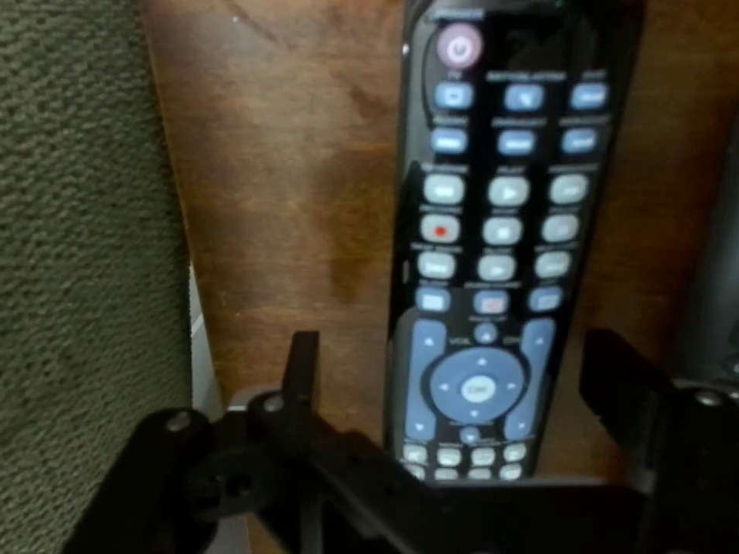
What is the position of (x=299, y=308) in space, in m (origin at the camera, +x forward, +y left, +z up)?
(0.184, 0.023, -0.010)

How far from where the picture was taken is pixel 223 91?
0.153 m

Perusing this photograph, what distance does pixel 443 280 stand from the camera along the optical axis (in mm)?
138

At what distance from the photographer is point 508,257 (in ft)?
0.440

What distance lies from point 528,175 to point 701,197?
57mm

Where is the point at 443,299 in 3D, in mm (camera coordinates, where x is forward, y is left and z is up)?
(141, -18, -6)

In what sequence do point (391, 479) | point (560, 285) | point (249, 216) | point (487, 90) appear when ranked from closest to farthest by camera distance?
point (391, 479) → point (487, 90) → point (560, 285) → point (249, 216)

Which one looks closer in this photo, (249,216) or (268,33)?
(268,33)

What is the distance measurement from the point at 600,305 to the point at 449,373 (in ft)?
0.173

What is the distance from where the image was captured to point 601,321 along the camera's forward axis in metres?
0.171

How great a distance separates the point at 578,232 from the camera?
13.2cm

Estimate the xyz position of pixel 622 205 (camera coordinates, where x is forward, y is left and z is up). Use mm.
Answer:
(153, -67, 19)

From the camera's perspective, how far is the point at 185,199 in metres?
0.170

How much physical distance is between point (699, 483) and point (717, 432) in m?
0.022

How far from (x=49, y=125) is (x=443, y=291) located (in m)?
0.101

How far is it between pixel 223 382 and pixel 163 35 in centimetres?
11.8

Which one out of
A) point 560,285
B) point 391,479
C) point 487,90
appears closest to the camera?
point 391,479

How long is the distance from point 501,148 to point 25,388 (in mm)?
121

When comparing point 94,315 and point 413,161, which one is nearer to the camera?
point 413,161

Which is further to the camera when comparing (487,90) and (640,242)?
(640,242)

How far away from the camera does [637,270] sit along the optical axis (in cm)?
16.2

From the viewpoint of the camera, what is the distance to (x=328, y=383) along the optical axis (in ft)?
0.648

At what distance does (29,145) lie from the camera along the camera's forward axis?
126 mm
